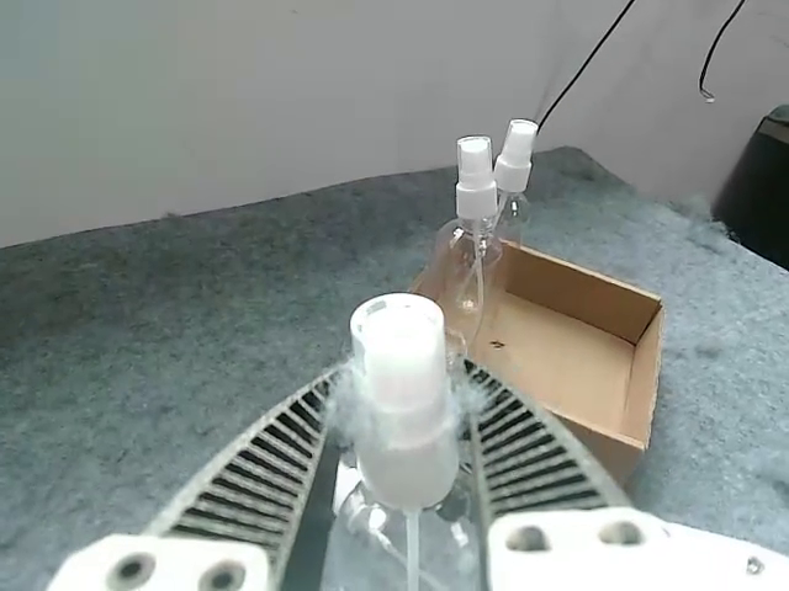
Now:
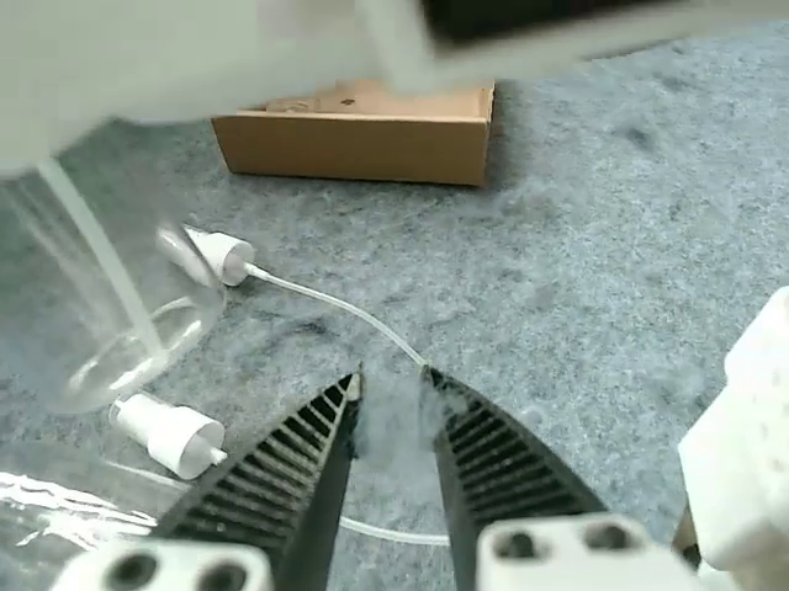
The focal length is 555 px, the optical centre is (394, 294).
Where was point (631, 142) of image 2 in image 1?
[777, 493]
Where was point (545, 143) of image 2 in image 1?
[686, 463]
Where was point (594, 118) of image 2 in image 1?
[739, 451]
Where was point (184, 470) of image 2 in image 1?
out of view
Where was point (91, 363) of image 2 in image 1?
hidden
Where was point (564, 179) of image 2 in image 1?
[701, 517]
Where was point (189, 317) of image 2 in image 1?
hidden
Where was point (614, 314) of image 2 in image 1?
out of view
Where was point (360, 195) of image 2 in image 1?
hidden
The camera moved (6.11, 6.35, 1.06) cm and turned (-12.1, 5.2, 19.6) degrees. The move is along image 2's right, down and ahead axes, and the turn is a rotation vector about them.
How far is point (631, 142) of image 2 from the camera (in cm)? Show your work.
In image 1: (777, 493)
Lens distortion: small
Corrected for the turn = (777, 493) rotated by (12.1, -5.2, -19.6) degrees = (720, 245)
Shift in y = 245 - 142 = 103 px
Pixels from centre = 245 - 294 = -49 px
Depth = (focal length · move down - pixels from centre · move ahead) / shift = (555 · 6.35 - (-49) · 1.06) / 103 = (3524.25 - (-51.94)) / 103 = 3576.19 / 103 = 34.7 cm
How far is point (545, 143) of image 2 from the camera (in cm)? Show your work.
In image 1: (686, 463)
Lens distortion: small
Corrected for the turn = (686, 463) rotated by (12.1, -5.2, -19.6) degrees = (637, 247)
Shift in y = 247 - 143 = 104 px
Pixels from centre = 247 - 294 = -47 px
Depth = (focal length · move down - pixels from centre · move ahead) / shift = (555 · 6.35 - (-47) · 1.06) / 104 = (3524.25 - (-49.82)) / 104 = 3574.07 / 104 = 34.4 cm
